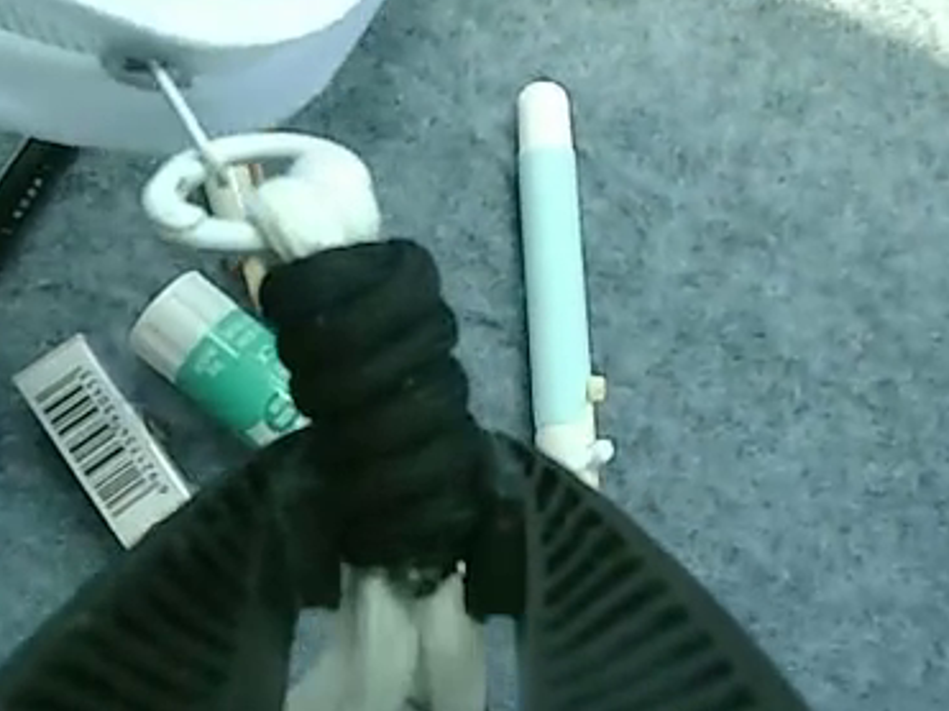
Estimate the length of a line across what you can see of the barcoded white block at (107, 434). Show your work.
Real size ~ 1.6 cm
Endpoints: (66, 464), (138, 414)
Size in the image = sqrt((138 - 66)**2 + (464 - 414)**2) = 88 px
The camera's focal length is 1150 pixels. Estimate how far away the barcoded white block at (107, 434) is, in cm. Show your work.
Distance from the camera = focal length * real size / size in the image = 1150 * 1.6 / 88 = 20.9 cm
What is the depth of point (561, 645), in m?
0.095
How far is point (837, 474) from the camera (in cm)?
23.9
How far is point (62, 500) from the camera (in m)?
0.230
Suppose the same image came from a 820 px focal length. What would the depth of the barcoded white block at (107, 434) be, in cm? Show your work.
Distance from the camera = focal length * real size / size in the image = 820 * 1.6 / 88 = 14.9 cm
